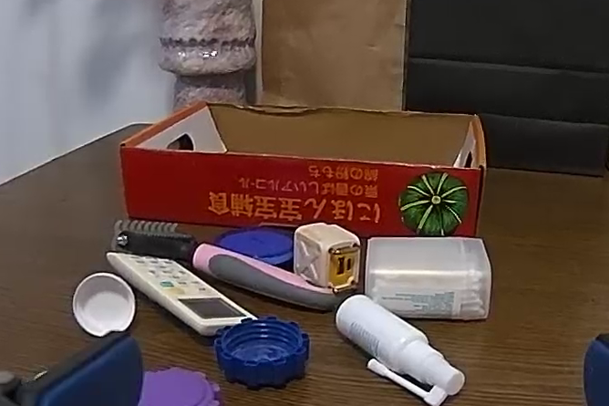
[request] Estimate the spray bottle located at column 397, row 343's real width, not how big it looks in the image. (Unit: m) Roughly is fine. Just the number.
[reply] 0.03
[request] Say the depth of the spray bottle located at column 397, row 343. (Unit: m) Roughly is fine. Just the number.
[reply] 0.38
